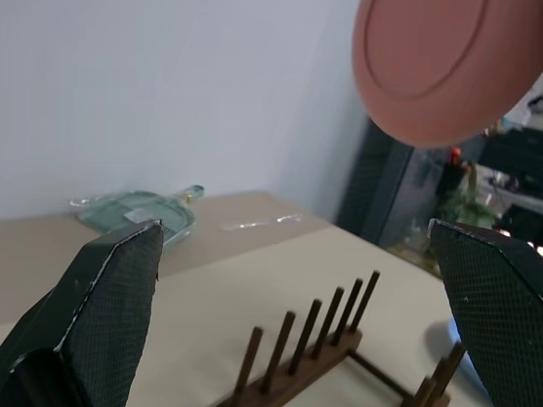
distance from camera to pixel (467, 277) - 87 mm
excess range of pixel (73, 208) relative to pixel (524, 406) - 483 mm
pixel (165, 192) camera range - 682 mm
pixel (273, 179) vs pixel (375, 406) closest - pixel (375, 406)
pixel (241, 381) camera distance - 303 mm
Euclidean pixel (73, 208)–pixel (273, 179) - 477 mm
